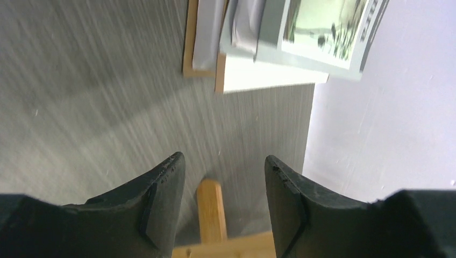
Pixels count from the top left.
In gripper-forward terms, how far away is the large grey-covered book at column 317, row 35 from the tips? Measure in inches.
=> roughly 3.7 in
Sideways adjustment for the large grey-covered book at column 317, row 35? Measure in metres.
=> right: 0.074 m
